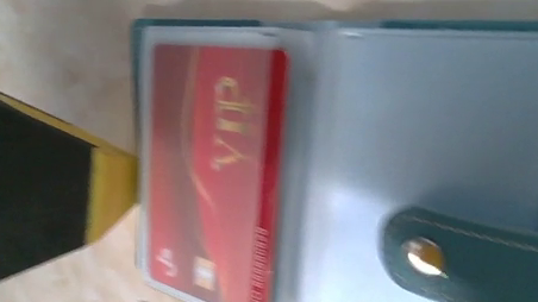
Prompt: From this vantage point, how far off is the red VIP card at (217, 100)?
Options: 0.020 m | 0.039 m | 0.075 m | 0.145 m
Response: 0.145 m

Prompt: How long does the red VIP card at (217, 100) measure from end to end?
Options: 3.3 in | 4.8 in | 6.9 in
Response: 3.3 in

